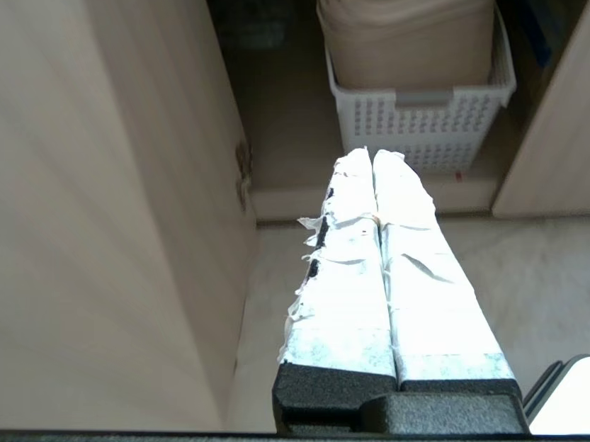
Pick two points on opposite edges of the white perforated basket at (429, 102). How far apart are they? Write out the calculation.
Actual size ≈ 25.3 cm
Edge pixels: (340, 124), (516, 82)
Size in the image = √((516 - 340)² + (124 - 82)²) = 181 px
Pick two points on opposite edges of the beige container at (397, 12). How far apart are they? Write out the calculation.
Actual size ≈ 22.8 cm
Edge pixels: (317, 12), (493, 12)
Size in the image = 493 - 317 = 176 px
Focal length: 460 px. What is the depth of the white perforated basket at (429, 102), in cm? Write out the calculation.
Depth = focal length · actual size / size in the image = 460 · 25.3 / 181 = 64.3 cm
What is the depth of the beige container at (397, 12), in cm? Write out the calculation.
Depth = focal length · actual size / size in the image = 460 · 22.8 / 176 = 59.6 cm
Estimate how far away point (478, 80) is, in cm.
67.3
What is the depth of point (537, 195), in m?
0.730
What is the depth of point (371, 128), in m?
0.699
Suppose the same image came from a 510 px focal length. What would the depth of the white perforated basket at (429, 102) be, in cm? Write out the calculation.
Depth = focal length · actual size / size in the image = 510 · 25.3 / 181 = 71.3 cm
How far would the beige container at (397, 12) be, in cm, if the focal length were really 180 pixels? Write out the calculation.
Depth = focal length · actual size / size in the image = 180 · 22.8 / 176 = 23.3 cm
